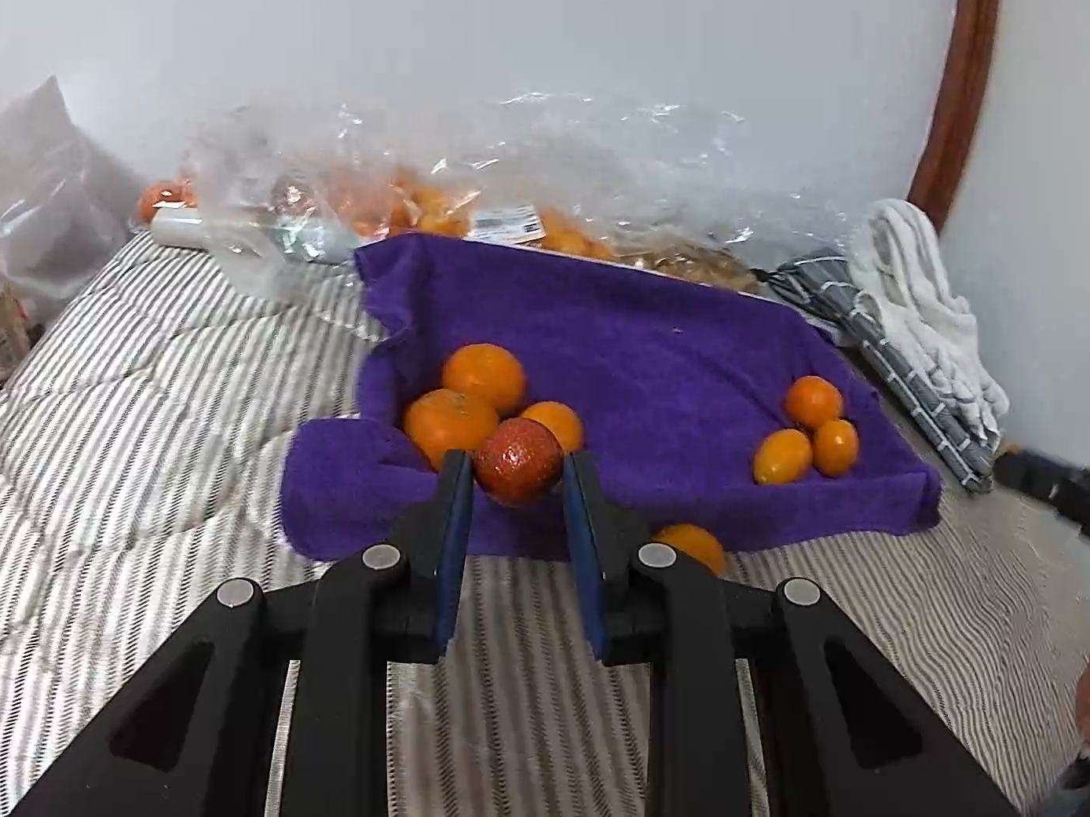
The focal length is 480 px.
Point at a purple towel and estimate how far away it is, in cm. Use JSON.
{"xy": [678, 376], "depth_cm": 30.9}
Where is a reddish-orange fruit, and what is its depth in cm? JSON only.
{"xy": [521, 457], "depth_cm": 11.5}
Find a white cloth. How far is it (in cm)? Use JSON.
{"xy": [897, 266], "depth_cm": 38.3}
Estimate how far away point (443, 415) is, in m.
0.191
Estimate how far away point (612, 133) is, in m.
0.407
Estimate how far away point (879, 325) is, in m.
0.367
